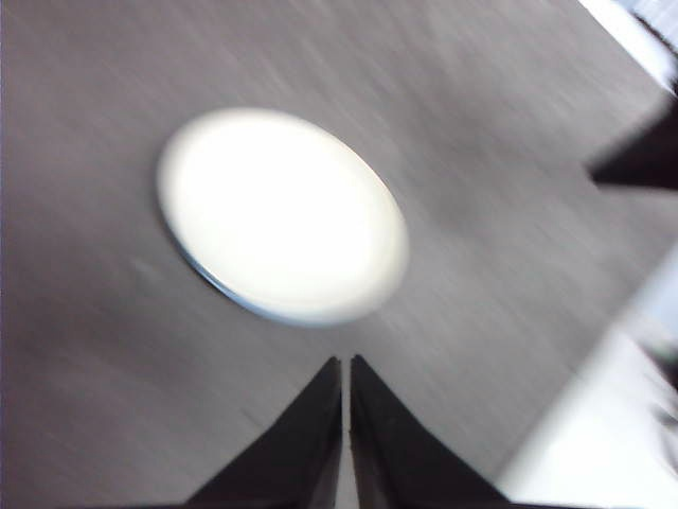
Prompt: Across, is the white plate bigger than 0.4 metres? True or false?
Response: False.

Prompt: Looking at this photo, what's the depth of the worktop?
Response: Around 0.562 metres.

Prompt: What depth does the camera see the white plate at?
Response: Around 0.443 metres.

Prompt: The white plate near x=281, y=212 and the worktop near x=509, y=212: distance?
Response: Around 0.277 metres.

